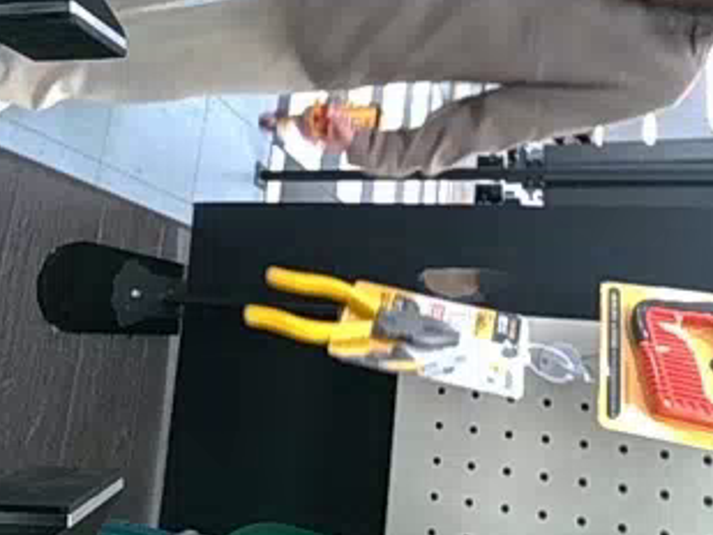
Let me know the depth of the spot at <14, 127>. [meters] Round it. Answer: Around 1.14m
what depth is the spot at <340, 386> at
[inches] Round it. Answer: Around 19in
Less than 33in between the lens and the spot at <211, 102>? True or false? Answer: False
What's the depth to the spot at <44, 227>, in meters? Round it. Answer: Around 0.41m
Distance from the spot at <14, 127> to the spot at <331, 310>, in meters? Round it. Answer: Around 1.04m
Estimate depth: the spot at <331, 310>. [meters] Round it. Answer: Around 0.49m
